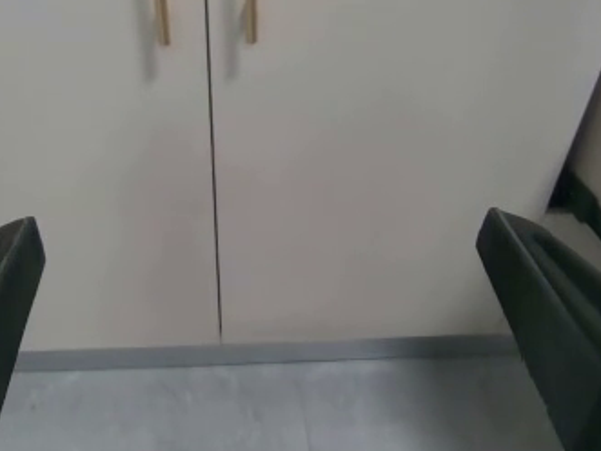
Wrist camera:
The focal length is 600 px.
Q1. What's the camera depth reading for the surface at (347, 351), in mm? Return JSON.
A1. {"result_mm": 993}

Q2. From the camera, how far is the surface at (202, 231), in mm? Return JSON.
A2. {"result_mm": 743}

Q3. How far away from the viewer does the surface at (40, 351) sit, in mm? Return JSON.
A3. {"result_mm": 833}

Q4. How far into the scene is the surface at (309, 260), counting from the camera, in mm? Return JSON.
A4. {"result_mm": 799}

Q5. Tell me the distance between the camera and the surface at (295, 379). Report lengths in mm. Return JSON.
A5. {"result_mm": 973}

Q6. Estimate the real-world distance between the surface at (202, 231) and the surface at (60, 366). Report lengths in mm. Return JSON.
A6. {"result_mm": 411}

